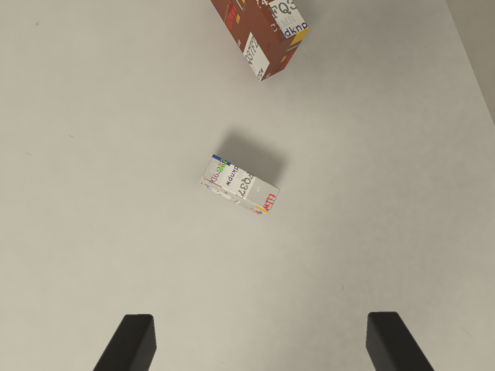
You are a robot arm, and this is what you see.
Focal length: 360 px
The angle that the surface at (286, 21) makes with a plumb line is 90°.
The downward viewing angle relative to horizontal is 77°.
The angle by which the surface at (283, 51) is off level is 90°.
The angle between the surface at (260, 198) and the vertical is 90°.
